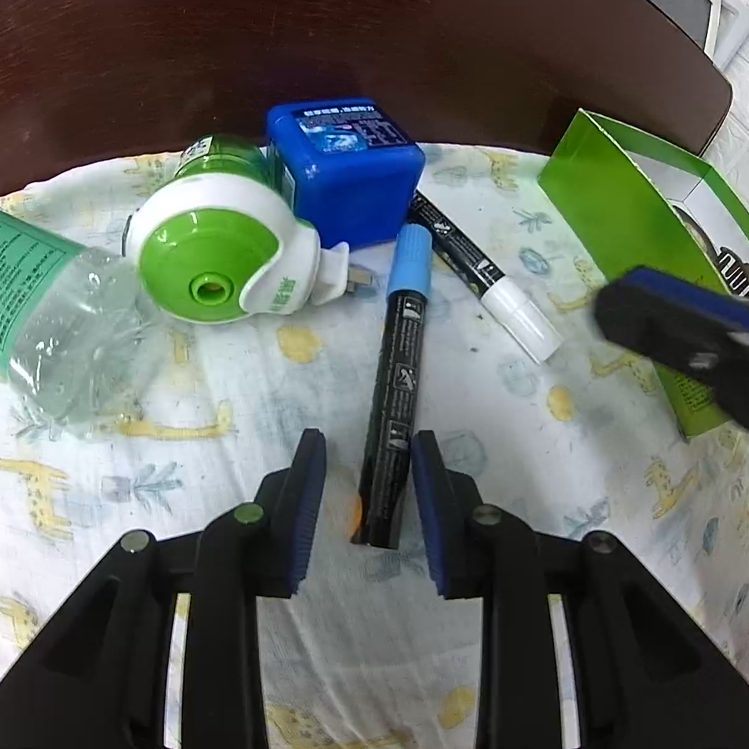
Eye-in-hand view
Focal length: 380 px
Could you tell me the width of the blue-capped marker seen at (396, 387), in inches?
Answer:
0.6 in
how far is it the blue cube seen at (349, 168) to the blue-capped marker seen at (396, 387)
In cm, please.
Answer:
The distance is about 8.1 cm.
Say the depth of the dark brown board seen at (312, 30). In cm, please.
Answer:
Maybe 12.4 cm.
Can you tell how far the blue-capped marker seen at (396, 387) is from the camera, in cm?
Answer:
About 13.3 cm from the camera.
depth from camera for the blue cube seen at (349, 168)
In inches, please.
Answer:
5.1 in, roughly.
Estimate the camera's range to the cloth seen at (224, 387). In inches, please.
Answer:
Its depth is about 5.3 in.
